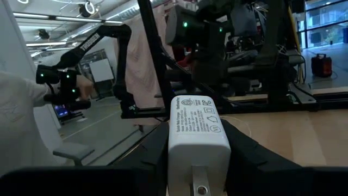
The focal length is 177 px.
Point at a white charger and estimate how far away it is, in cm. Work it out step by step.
Position in the image: (196, 131)
Edge pixels: (168, 145), (229, 145)
Size in the image = 229 - 168 = 61 px
Physical size: about 2.6 cm
Distance = focal length * physical size / size in the image = 177 * 2.6 / 61 = 7.5 cm
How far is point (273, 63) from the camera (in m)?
0.440
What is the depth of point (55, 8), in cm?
382.7
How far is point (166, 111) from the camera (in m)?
0.656
